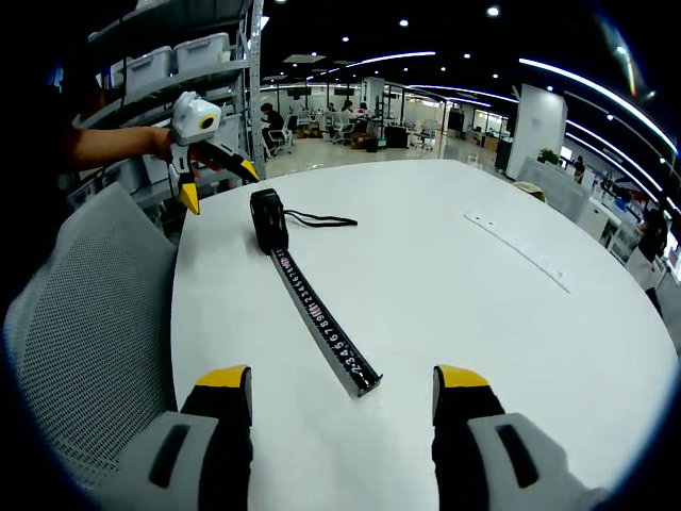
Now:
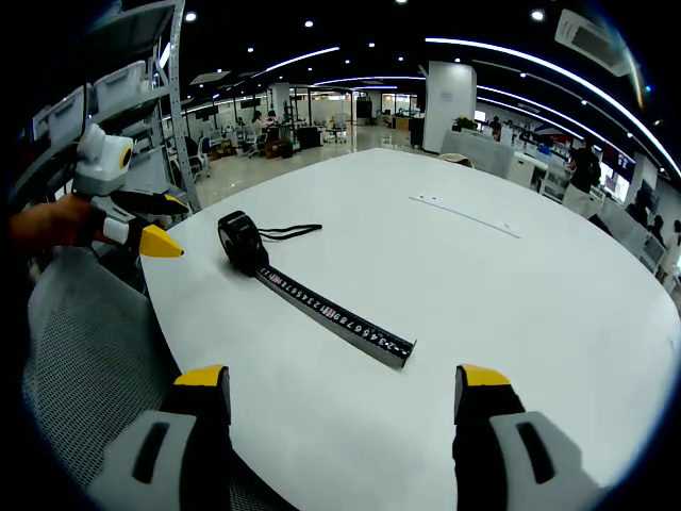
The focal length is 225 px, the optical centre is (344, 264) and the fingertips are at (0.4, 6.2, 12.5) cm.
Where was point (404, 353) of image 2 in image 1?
[365, 383]
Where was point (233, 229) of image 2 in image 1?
[260, 204]
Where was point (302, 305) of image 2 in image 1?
[296, 295]
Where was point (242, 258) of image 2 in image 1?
[262, 234]
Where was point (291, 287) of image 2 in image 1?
[294, 275]
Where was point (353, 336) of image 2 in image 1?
[325, 345]
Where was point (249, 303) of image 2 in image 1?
[255, 279]
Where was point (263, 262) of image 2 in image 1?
[282, 243]
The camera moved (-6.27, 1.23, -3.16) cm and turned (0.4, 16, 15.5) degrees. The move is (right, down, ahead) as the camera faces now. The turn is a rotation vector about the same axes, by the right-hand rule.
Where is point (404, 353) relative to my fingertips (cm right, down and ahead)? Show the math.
In image 1: (365, 383)
Lens distortion: small
Corrected for the turn = (365, 383) rotated by (-0.4, -16, -15.5) degrees = (334, 383)
Shift in x = 334 − 404 = -70 px
Pixels from centre = 334 − 344 = -10 px
Depth = (focal length × move right − pixels from centre × move ahead) ÷ shift = (225 × (-6.27) − (-10) × (-3.16)) ÷ (-70) = (-1410.75 − 31.6) ÷ (-70) = -1442.35 ÷ (-70) = 20.6 cm
Right of the camera ≈ 5.9 cm
Down from the camera ≈ 8.9 cm
From the fingertips = (right, down, depth) − fingertips = (5.9, 8.9, 20.6) − (0.4, 6.2, 12.5) = (5.5, 2.7, 8.1) cm
Would closing now pinch that exact spot? no
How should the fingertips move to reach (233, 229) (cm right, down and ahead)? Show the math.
In image 1: (260, 204)
Lens distortion: small
Corrected for the turn = (260, 204) rotated by (-0.4, -16, -15.5) degrees = (162, 234)
Shift in x = 162 − 233 = -71 px
Pixels from centre = 162 − 344 = -182 px
Depth = (focal length × move right − pixels from centre × move ahead) ÷ shift = (225 × (-6.27) − (-182) × (-3.16)) ÷ (-71) = (-1410.75 − 575.12) ÷ (-71) = -1985.87 ÷ (-71) = 28.0 cm
Right of the camera ≈ -15.2 cm
Down from the camera ≈ -4.7 cm
From the fingertips = (right, down, depth) − fingertips = (-15.2, -4.7, 28.0) − (0.4, 6.2, 12.5) = (-15.6, -10.9, 15.5) cm
Would closing now pinch that exact spot? no
